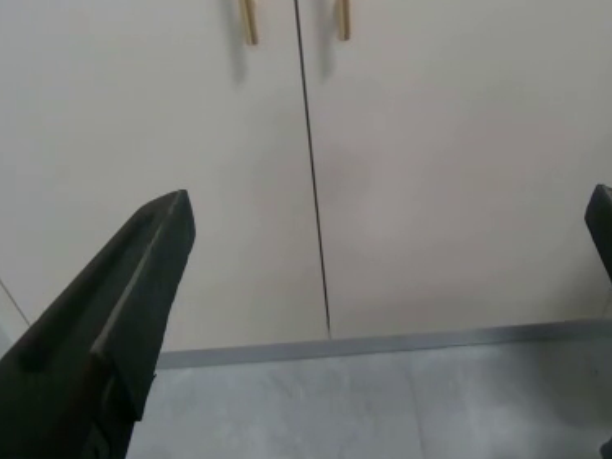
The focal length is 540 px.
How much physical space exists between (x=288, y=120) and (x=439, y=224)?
23.1cm

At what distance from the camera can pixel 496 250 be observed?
0.673 m

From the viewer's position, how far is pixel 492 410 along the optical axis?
780 millimetres

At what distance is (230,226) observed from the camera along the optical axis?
0.635m

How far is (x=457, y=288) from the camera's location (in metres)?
0.718

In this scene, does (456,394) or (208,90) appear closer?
(208,90)

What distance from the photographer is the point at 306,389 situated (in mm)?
833

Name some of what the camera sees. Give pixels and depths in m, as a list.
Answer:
- double doors (307, 126): 0.553 m

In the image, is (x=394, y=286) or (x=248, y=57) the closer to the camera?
(x=248, y=57)

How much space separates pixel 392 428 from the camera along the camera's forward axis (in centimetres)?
77.7

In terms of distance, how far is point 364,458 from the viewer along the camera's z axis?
749mm

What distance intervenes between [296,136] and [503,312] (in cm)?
41.6

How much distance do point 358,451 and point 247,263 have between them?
0.321 m

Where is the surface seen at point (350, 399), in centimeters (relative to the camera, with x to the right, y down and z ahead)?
(7.0, 26.0, 81.5)

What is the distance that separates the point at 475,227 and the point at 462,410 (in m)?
0.309

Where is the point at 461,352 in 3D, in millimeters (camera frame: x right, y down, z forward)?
(256, 201, 857)

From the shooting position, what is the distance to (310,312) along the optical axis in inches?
29.08

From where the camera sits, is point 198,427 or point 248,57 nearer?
point 248,57
